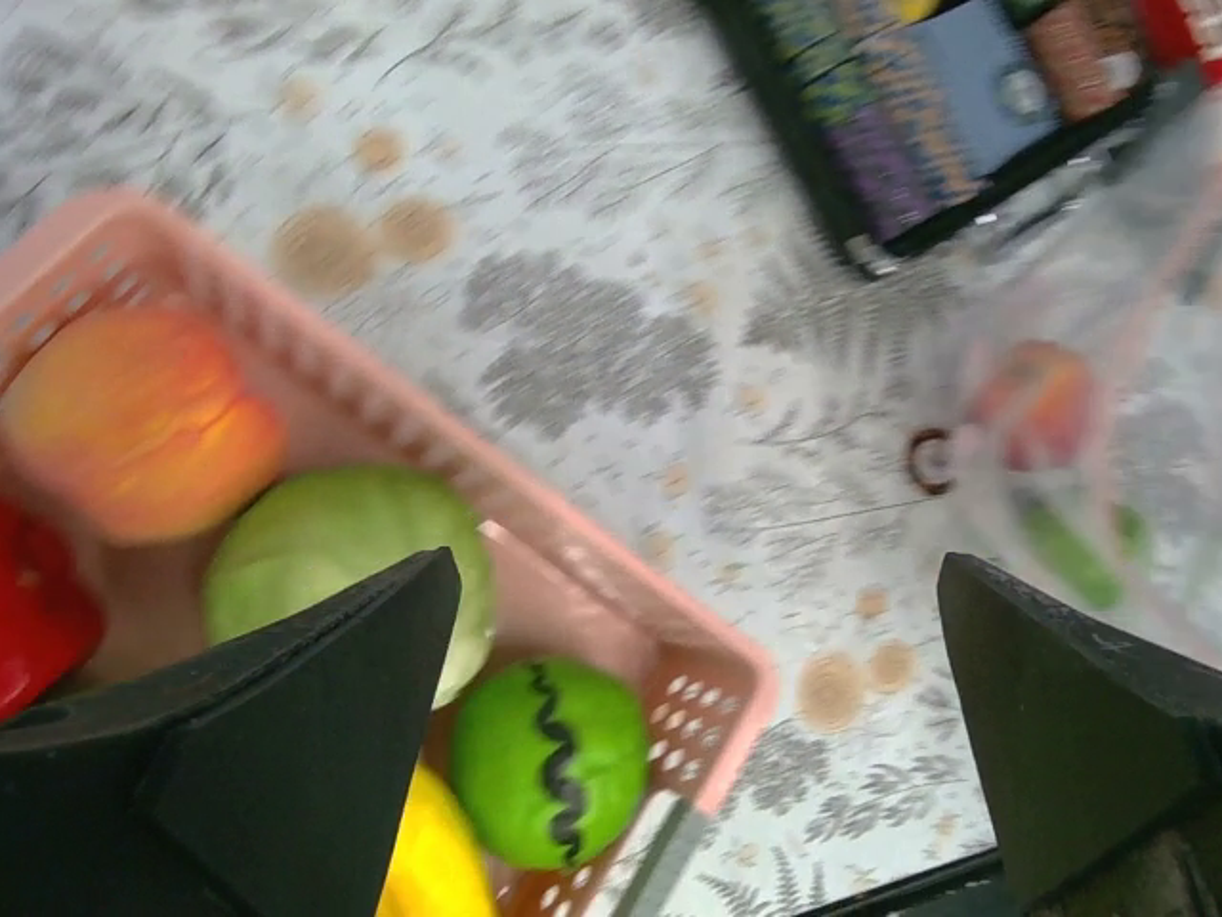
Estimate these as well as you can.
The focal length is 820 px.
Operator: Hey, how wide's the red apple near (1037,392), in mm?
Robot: 66
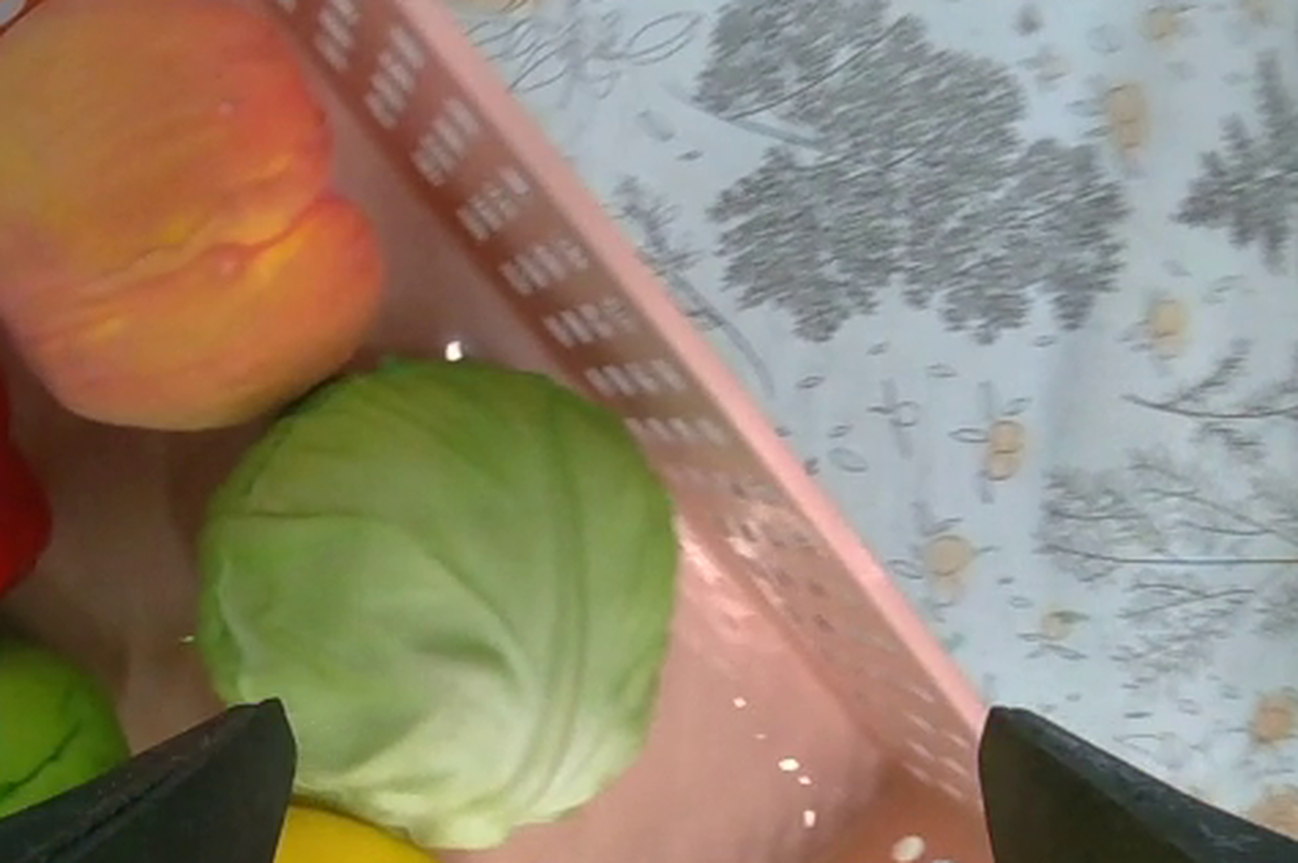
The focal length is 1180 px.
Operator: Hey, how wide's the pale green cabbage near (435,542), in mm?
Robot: 88
